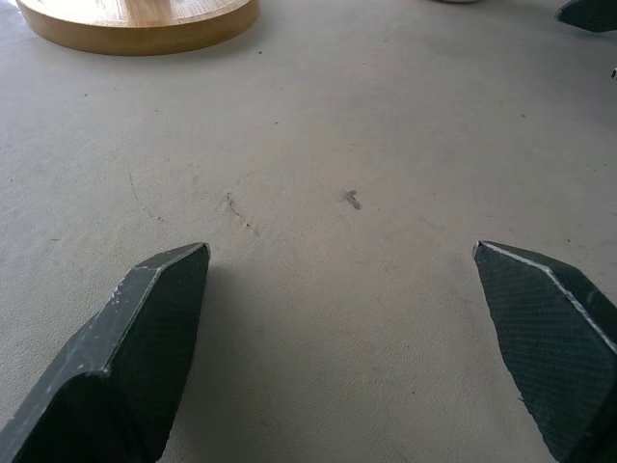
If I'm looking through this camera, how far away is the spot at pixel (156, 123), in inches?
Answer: Around 5.8 in
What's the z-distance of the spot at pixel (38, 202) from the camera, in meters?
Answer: Around 0.117 m
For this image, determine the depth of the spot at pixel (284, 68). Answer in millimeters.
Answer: Around 185 mm
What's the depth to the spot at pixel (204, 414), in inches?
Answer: Around 3.2 in
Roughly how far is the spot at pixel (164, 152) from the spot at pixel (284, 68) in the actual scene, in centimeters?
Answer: Around 8.2 cm
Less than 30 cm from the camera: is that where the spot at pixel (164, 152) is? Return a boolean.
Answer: True
